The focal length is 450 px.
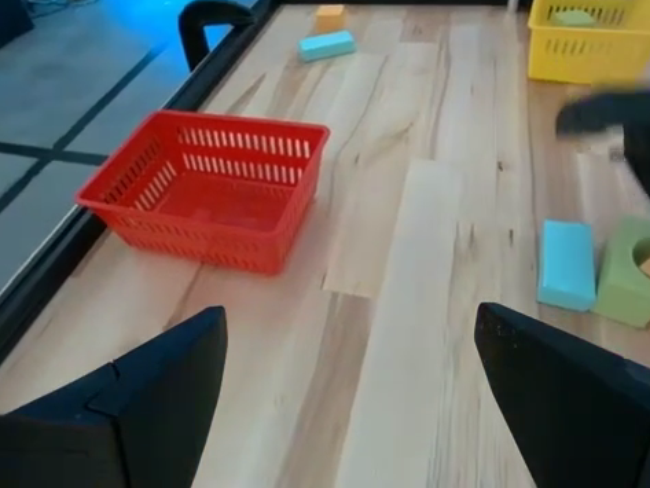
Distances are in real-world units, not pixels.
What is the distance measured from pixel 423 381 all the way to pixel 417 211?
0.137 metres

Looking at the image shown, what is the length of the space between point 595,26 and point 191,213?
447 millimetres

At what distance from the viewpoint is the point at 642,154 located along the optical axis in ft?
0.766

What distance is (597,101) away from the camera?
0.700 feet

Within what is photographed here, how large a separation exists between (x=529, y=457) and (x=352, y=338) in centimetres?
19.0

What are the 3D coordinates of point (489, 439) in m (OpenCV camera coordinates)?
(0.084, 0.100, 0.229)

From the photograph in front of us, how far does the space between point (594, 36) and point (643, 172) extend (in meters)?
0.213

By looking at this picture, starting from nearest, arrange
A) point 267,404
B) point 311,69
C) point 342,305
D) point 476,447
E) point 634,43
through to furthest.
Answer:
point 476,447 → point 267,404 → point 342,305 → point 634,43 → point 311,69

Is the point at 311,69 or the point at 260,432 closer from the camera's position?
the point at 260,432

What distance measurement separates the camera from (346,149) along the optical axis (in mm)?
401

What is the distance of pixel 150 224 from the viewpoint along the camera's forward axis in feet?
0.961

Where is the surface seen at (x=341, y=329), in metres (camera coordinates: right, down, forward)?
(0.010, 0.053, 0.279)

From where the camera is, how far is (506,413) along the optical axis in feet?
0.310

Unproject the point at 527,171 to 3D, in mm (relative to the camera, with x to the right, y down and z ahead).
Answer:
(162, -58, 363)

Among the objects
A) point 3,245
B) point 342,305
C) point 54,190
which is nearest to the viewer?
point 342,305

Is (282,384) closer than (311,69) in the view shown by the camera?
Yes

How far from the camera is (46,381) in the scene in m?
0.269

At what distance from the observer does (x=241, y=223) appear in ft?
1.141

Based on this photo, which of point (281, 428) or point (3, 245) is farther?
point (3, 245)

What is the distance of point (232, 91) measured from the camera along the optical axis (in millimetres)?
485

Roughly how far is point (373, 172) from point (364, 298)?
0.128 metres

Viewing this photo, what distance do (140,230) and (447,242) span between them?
21.5 centimetres

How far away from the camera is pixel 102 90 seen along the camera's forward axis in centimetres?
226.9
